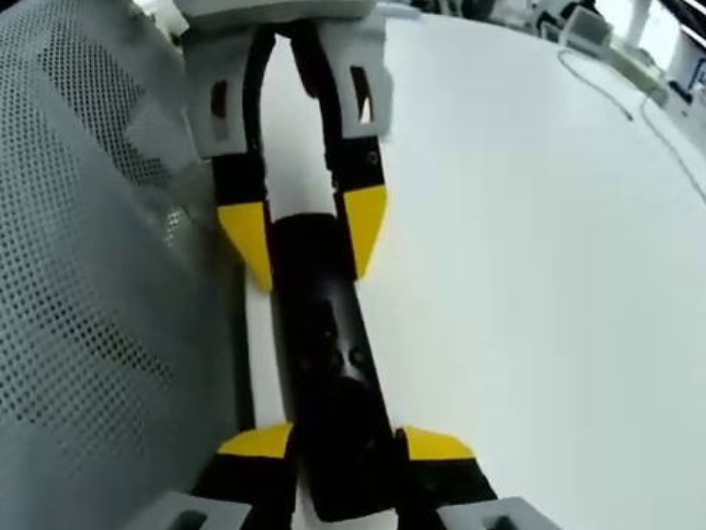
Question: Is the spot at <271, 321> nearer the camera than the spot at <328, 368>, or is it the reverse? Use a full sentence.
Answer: Looking at the spot at <271, 321> and the spot at <328, 368>, the camera sits closer to the spot at <328, 368>.

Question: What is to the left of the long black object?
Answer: A grey mesh surface is to the left of it.

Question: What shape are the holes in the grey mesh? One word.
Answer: Round

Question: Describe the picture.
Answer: Two grippers with yellow-marked tips hold a long black object over a white table, beside a grey mesh surface.

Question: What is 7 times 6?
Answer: 7 times 6 is 42.

